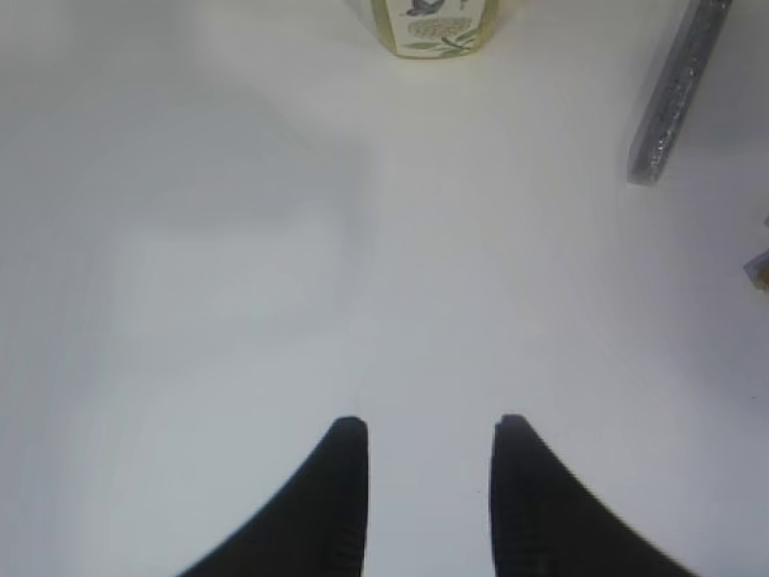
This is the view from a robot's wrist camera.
How should the TCP move, along its own three axes, to reach the silver glitter glue pen? Report lengths in m. -> 0.132 metres to the right, 0.068 metres up, 0.248 metres forward
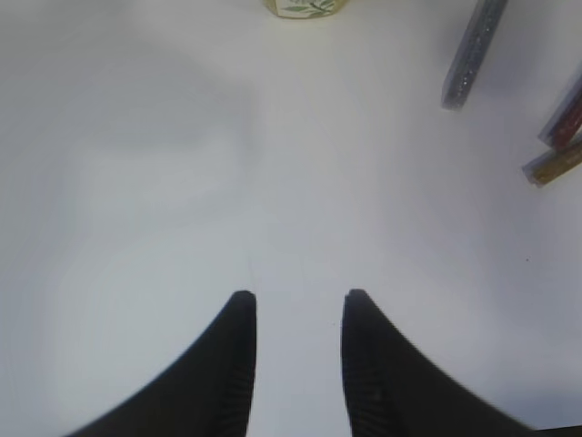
How should the TCP move, along its own three axes, to reach the silver glitter glue pen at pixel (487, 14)? Report lengths in m. -> 0.135 metres to the right, 0.086 metres up, 0.248 metres forward
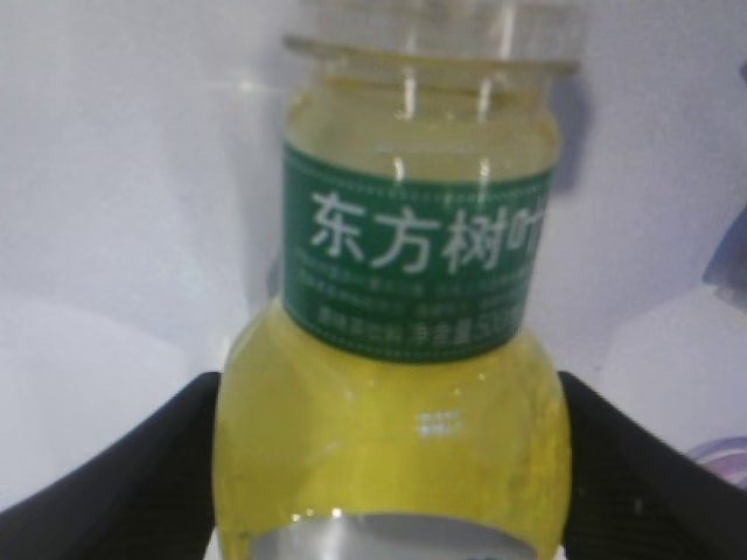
How should the TCP move, along its own three axes, to reach the yellow bottle? Report lengths in m. -> 0.000 metres to the right, 0.025 metres up, 0.033 metres back
